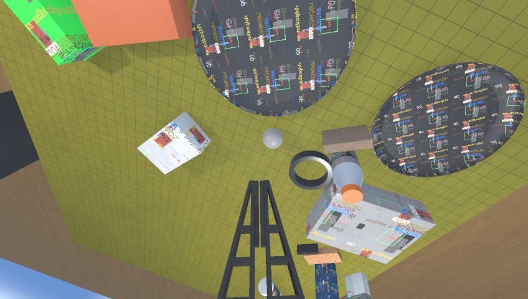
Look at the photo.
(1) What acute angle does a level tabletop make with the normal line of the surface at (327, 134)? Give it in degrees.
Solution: 0 degrees
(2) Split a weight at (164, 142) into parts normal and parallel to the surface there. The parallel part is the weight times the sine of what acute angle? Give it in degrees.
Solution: 0 degrees
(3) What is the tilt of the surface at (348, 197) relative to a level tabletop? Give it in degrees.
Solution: 0 degrees
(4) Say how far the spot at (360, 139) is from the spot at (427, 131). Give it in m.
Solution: 0.14 metres
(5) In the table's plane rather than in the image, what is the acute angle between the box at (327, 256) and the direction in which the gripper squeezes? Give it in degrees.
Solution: 27 degrees
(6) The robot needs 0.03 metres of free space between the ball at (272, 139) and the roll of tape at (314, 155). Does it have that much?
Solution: yes
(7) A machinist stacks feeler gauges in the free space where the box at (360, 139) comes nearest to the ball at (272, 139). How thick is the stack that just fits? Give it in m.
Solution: 0.08 metres
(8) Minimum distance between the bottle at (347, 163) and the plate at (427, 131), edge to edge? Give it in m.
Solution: 0.03 metres
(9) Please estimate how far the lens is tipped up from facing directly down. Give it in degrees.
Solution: 35 degrees
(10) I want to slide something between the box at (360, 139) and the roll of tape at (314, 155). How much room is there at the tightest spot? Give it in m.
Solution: 0.03 metres
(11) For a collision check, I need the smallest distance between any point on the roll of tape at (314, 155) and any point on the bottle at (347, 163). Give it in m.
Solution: 0.01 metres
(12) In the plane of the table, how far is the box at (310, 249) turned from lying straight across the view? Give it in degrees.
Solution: 23 degrees
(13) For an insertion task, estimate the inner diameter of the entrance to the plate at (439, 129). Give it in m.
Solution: 0.21 metres
